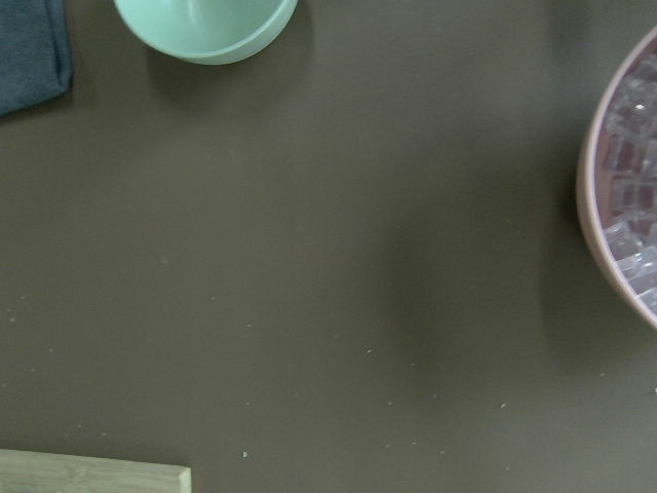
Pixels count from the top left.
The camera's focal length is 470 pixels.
Input: distance from camera to the point at (139, 194) in m?
Output: 0.378
Input: distance from camera to the point at (214, 375) in m?
Output: 0.364
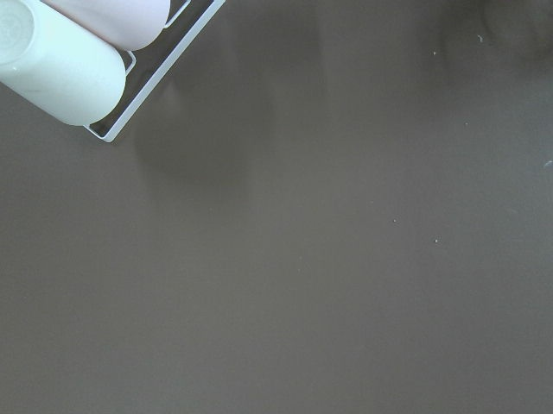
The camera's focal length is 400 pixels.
Input: distance from camera to the point at (381, 335) in m?
Output: 0.366
Input: distance from camera to the point at (205, 385) in m?
Output: 0.374
